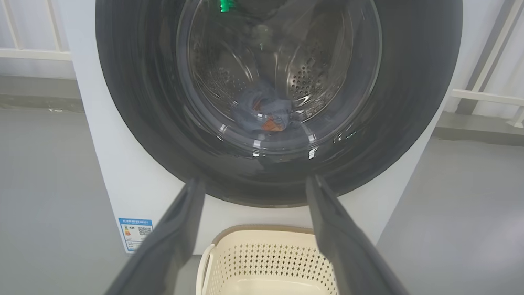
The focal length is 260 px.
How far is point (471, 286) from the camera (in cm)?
63.2
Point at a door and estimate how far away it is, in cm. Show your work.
Pixel: (415, 85)
Opposite edges: (105, 81), (450, 81)
Apparent span = 450 - 105 = 345 px
Real span: about 48.3 cm
Distance = focal length * real span / apparent span = 260 * 48.3 / 345 = 36.4 cm
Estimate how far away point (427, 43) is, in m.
0.338
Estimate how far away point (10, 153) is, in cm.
88.2
